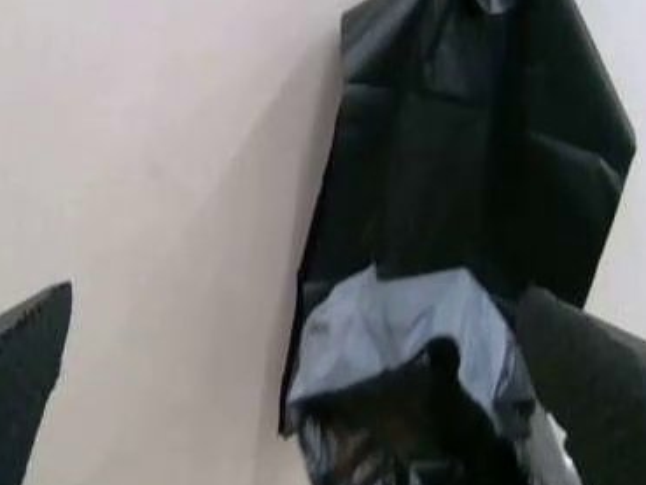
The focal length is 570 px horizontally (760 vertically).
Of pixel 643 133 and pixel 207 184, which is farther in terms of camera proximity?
pixel 643 133

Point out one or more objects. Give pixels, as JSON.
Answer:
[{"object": "bag", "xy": [426, 459]}]

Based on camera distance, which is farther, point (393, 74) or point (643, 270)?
point (643, 270)

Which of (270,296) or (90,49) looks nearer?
(90,49)

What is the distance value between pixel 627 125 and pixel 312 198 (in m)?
0.269

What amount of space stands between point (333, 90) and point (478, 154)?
5.40 inches

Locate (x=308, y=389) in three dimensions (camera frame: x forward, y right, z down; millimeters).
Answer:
(377, -10, 74)

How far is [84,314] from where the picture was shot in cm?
49.2

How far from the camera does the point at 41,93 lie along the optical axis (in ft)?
1.457

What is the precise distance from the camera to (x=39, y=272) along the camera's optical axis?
472 mm

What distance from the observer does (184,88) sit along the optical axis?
47.7cm

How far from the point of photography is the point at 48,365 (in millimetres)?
106

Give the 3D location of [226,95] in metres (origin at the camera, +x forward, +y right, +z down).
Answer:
(0.489, -0.084, -0.094)

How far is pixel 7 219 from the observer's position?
0.456 meters

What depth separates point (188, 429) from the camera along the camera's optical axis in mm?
550

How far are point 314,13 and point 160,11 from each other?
12.9cm

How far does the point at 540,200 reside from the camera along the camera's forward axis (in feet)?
1.763

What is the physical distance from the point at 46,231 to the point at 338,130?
0.258m
